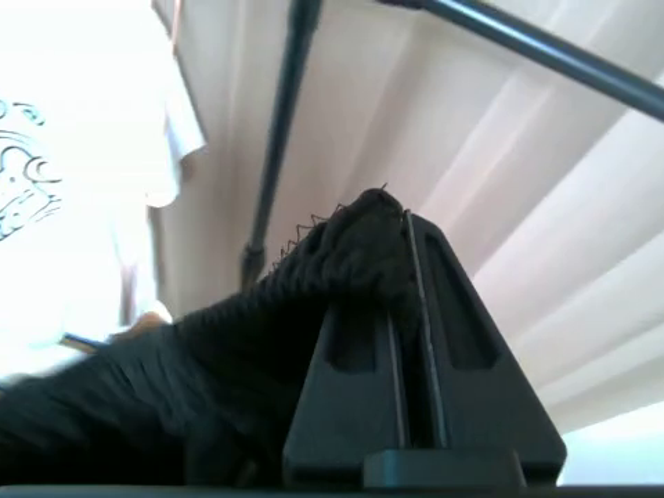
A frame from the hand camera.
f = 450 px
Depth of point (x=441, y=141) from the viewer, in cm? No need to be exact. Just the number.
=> 64
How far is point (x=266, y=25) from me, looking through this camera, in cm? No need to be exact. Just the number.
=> 59
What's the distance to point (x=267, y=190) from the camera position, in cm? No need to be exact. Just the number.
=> 46
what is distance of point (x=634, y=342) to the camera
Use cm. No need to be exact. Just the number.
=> 88
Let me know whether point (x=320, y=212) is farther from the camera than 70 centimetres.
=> yes
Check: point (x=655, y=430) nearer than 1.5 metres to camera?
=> yes
